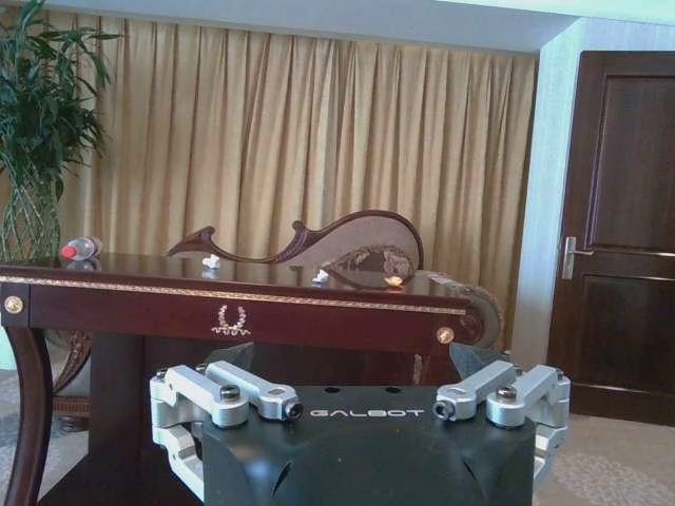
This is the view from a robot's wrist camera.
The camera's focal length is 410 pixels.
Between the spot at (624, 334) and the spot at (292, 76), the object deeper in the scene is the spot at (292, 76).
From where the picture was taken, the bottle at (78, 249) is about 113 cm away.
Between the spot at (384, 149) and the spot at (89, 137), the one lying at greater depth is the spot at (384, 149).
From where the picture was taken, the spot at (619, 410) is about 228 cm away.
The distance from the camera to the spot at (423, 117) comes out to 316 cm.
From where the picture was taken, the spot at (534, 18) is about 238 cm away.
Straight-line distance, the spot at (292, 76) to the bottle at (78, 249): 237 cm.
